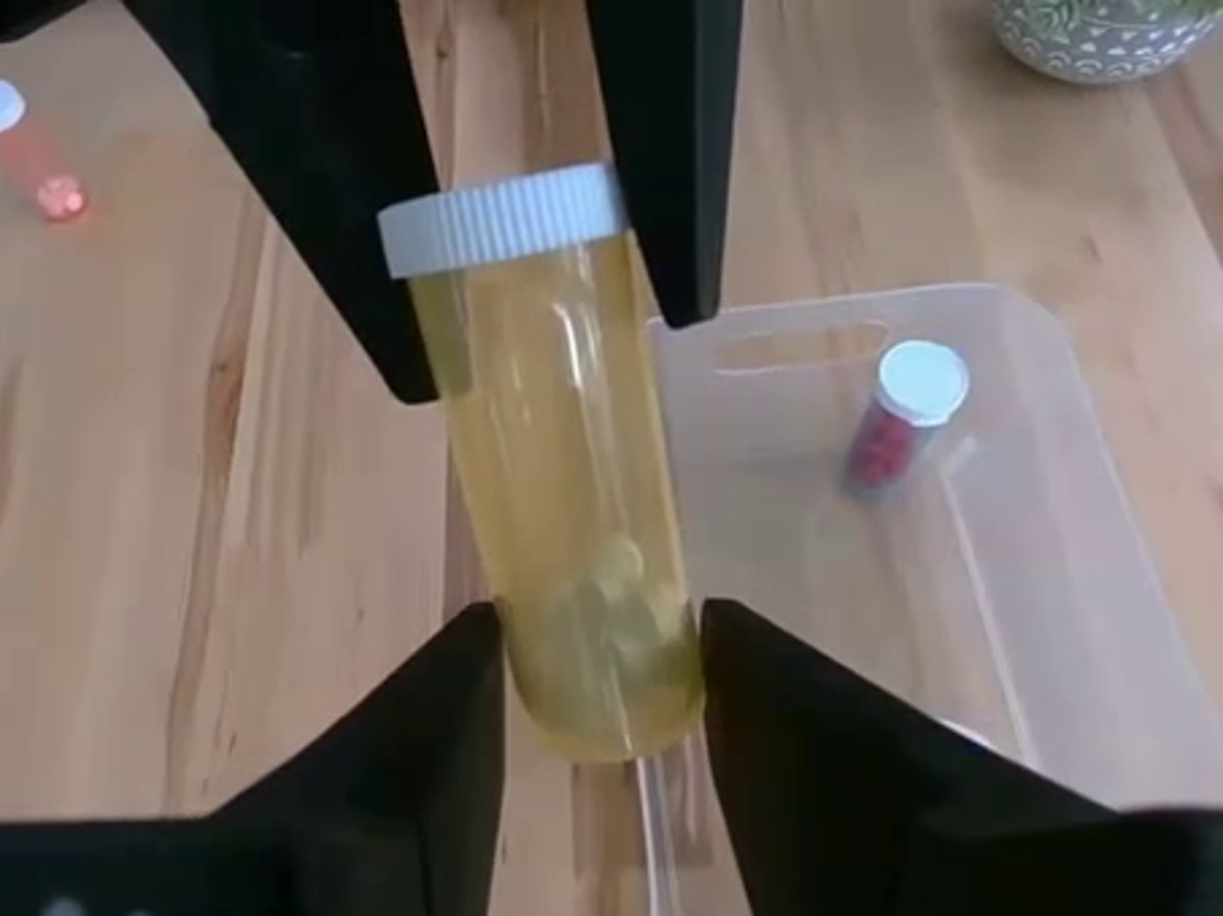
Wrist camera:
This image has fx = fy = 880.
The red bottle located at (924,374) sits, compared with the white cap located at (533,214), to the right in the photo.
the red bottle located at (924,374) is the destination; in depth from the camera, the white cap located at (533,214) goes farther
